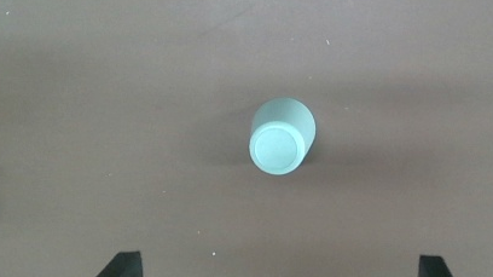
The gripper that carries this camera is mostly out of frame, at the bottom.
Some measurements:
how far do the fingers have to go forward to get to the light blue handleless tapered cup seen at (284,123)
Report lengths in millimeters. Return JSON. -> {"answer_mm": 303}
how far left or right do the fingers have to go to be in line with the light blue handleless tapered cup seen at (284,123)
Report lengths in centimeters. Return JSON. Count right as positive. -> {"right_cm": -1.8}
